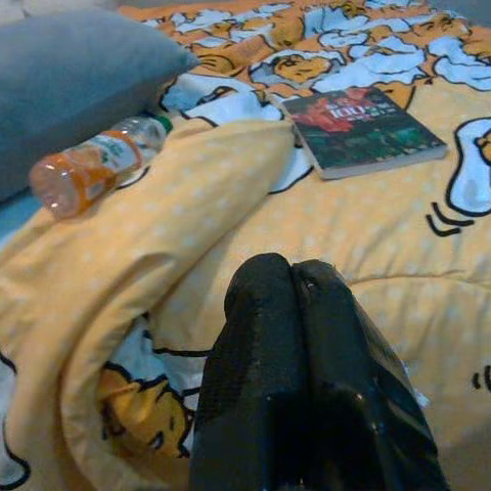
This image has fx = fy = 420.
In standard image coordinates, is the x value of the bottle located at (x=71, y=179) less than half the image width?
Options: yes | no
yes
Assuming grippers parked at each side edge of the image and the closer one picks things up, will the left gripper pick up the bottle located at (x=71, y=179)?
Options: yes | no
yes
